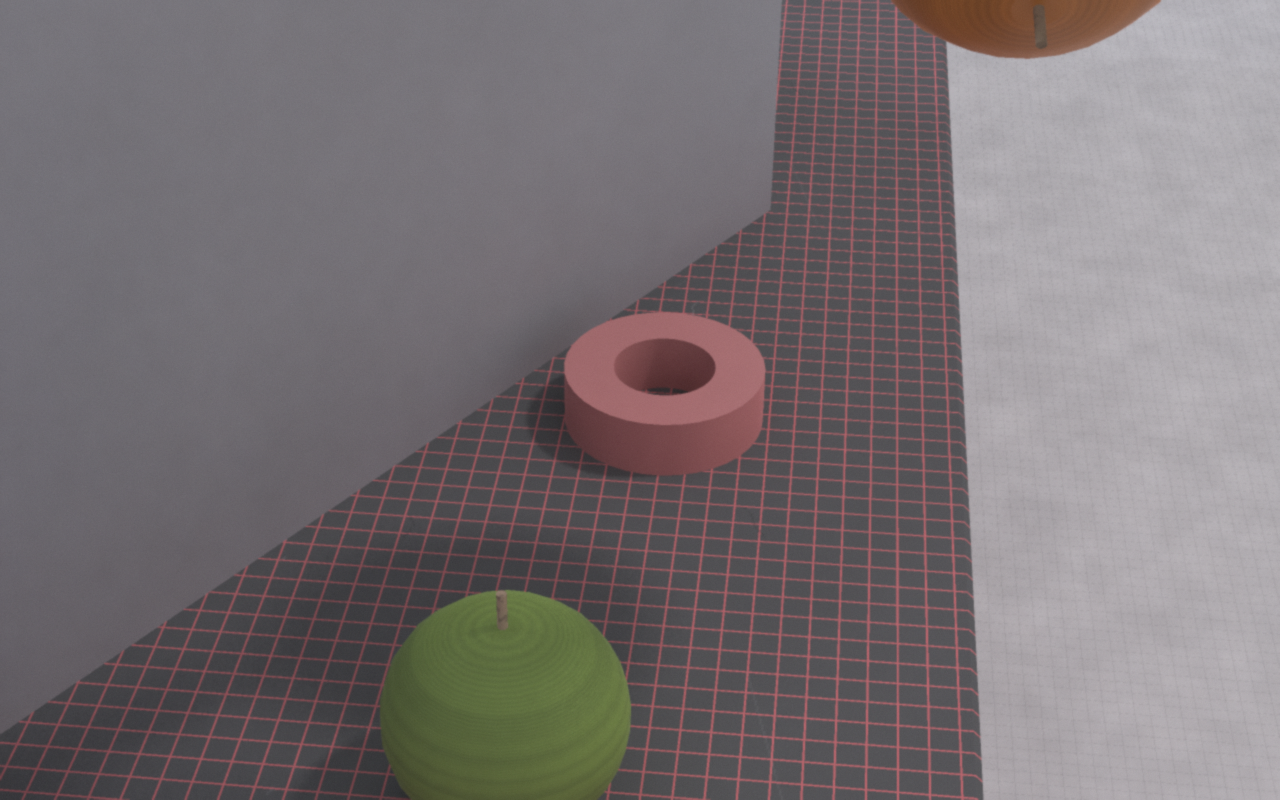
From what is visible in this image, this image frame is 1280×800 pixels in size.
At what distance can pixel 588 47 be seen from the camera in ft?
2.084

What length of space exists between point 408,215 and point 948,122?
12.08 inches

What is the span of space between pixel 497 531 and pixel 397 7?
0.508ft

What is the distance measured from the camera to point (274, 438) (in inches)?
22.90

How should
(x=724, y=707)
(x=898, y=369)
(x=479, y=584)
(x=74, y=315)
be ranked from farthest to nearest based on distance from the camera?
1. (x=898, y=369)
2. (x=479, y=584)
3. (x=724, y=707)
4. (x=74, y=315)

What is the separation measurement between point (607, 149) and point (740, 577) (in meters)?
0.156

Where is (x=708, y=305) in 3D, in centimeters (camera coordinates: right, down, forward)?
(2.4, -3.3, 71.0)

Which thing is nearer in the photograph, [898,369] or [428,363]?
[428,363]

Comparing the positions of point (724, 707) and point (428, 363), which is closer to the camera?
point (724, 707)

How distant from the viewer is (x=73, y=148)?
484mm

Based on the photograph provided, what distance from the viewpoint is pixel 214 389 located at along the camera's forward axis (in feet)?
1.817

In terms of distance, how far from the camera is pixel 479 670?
478mm

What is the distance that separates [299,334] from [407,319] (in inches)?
1.80

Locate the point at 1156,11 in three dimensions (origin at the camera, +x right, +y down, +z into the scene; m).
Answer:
(0.631, -0.475, 2.519)

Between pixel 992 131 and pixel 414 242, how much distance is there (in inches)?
68.21

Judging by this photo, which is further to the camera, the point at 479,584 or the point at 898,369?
the point at 898,369

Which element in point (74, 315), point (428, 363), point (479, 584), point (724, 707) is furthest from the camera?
point (428, 363)

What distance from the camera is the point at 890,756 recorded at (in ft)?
1.746

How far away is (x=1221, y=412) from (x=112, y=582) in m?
1.430

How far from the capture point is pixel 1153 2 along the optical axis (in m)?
0.463

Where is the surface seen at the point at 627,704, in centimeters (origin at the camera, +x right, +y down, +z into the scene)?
(-0.3, 7.4, 49.8)

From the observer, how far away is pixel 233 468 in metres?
0.572

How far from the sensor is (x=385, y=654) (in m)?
0.562
